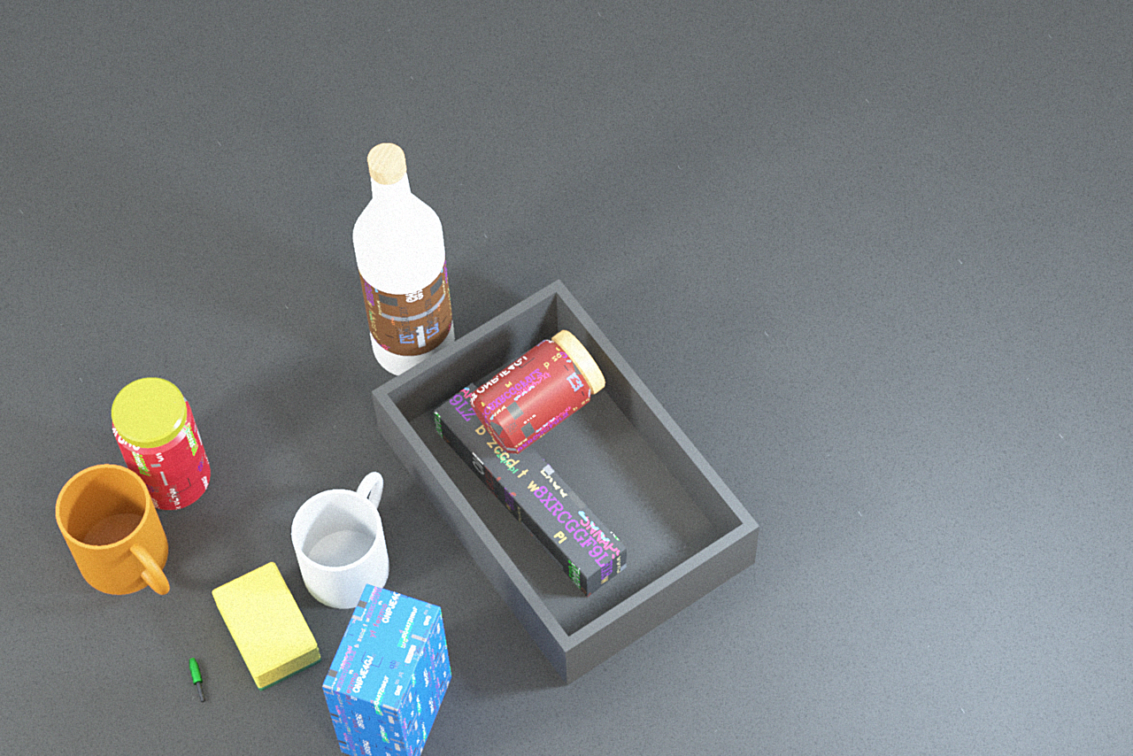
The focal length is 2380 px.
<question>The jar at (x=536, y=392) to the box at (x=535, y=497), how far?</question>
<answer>Around 10 cm.</answer>
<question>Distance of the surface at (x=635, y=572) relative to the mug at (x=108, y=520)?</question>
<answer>Around 47 cm.</answer>
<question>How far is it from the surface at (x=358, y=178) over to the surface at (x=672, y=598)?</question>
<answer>Around 54 cm.</answer>
